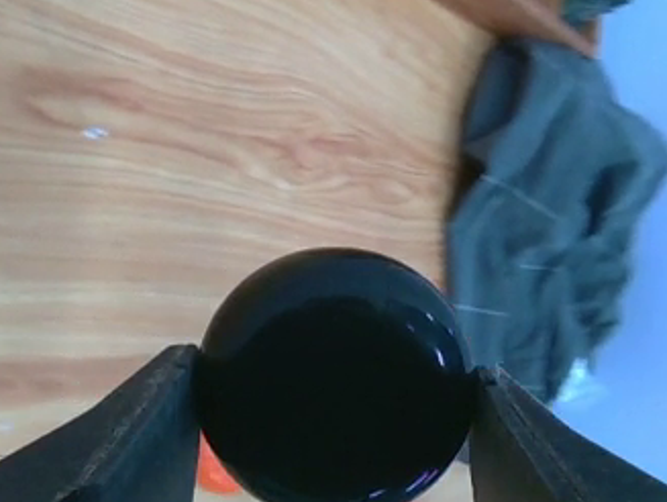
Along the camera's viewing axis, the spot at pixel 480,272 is 52 cm out.
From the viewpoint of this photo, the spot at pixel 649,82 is 77 cm away.
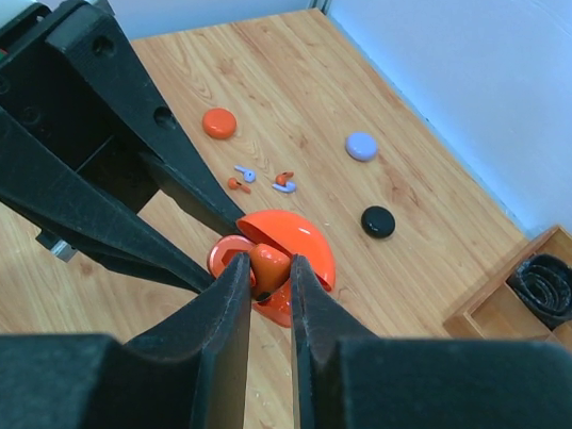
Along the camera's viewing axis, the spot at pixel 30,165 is 13 cm out.
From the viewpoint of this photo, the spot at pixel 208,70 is 67 cm away.
